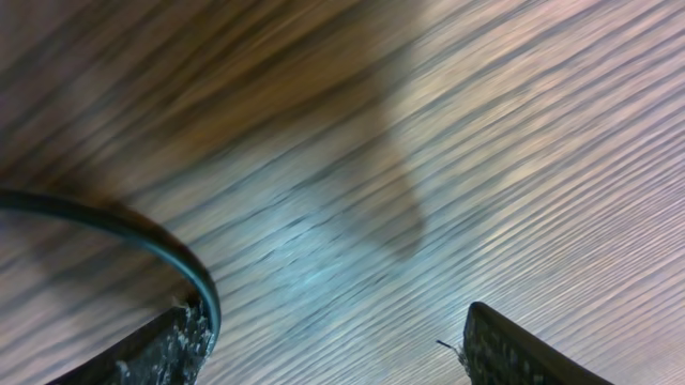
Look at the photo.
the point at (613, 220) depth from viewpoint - 12.6 cm
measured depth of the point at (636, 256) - 14.3 cm
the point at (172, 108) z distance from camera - 6.8 cm
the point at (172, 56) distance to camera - 6.3 cm
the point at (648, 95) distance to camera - 9.8 cm
